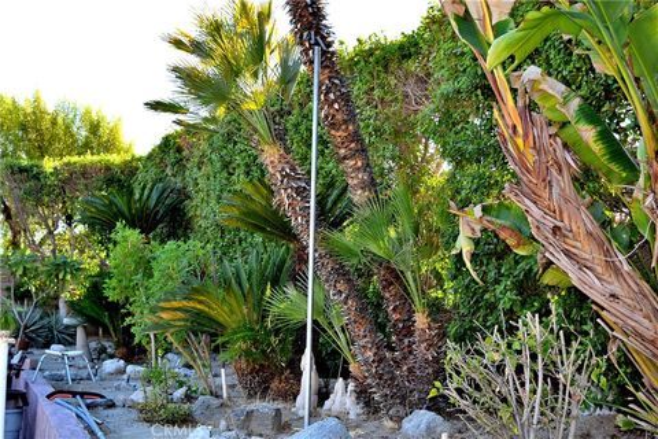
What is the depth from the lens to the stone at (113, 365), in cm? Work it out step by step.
Opposite edges: (100, 367), (125, 365)
Real span across the line of sight ~ 38.8 cm
Apparent span = sqrt((125 - 100)**2 + (367 - 365)**2) = 25 px
Focal length ~ 770 px
Distance from the camera = focal length * real span / apparent span = 770 * 38.8 / 25 = 1195.0 cm
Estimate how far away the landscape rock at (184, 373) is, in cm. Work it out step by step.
Opposite edges: (174, 370), (195, 373)
Real span across the line of sight ~ 29.8 cm
Apparent span = sqrt((195 - 174)**2 + (373 - 370)**2) = 21 px
Distance from the camera = focal length * real span / apparent span = 770 * 29.8 / 21 = 1092.7 cm
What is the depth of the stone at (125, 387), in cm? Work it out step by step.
Opposite edges: (113, 386), (139, 386)
Real span across the line of sight ~ 34.8 cm
Apparent span = 139 - 113 = 26 px
Distance from the camera = focal length * real span / apparent span = 770 * 34.8 / 26 = 1030.6 cm
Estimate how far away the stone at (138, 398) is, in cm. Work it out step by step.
Opposite edges: (125, 405), (149, 391)
Real span across the line of sight ~ 31.8 cm
Apparent span = sqrt((149 - 125)**2 + (405 - 391)**2) = 28 px
Distance from the camera = focal length * real span / apparent span = 770 * 31.8 / 28 = 874.5 cm
